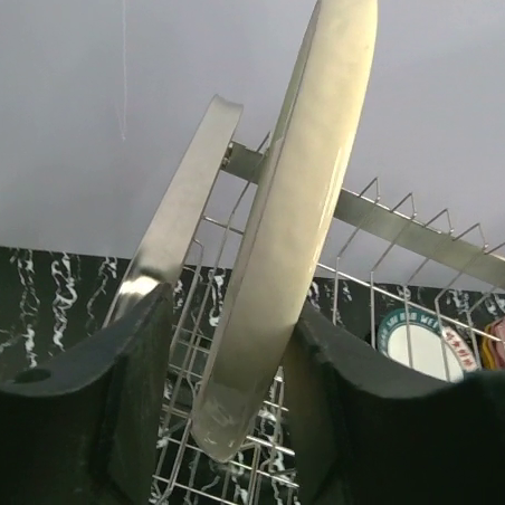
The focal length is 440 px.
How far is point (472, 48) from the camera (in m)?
0.451
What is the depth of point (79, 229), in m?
0.612
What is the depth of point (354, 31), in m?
0.115
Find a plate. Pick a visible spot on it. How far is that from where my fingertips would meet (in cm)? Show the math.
Where the fingertips would meet: at (227, 297), depth ~ 14.9 cm
Plate: at (304, 192), depth ~ 10.7 cm
Ahead = object depth - fingertip depth = 10.7 - 14.9 = -4.2 cm
Right of the fingertips ~ 1.9 cm
Down from the fingertips ~ -3.1 cm
Distance = sqrt(ahead**2 + right**2 + down**2) = sqrt((-4.2)**2 + 1.9**2 + (-3.1)**2) = 5.6 cm
